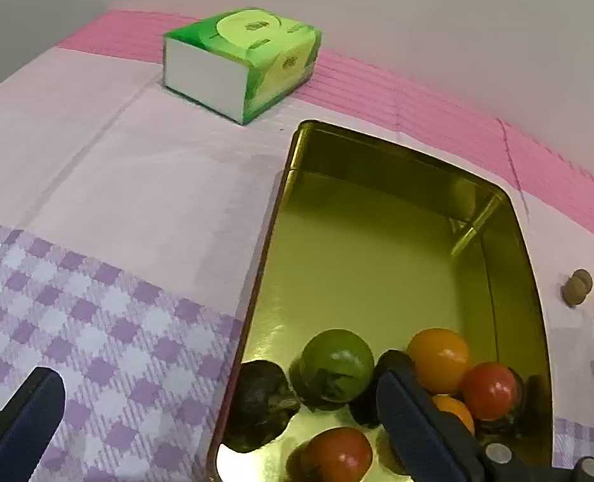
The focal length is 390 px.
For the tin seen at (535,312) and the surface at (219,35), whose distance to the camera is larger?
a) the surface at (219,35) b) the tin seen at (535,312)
a)

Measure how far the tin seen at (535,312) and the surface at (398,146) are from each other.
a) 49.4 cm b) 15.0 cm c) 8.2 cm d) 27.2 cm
b)

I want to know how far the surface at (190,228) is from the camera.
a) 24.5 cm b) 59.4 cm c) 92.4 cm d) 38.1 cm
a)

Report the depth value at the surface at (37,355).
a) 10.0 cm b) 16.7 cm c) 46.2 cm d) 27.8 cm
b)

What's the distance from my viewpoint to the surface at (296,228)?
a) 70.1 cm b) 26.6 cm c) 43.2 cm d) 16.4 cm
b)

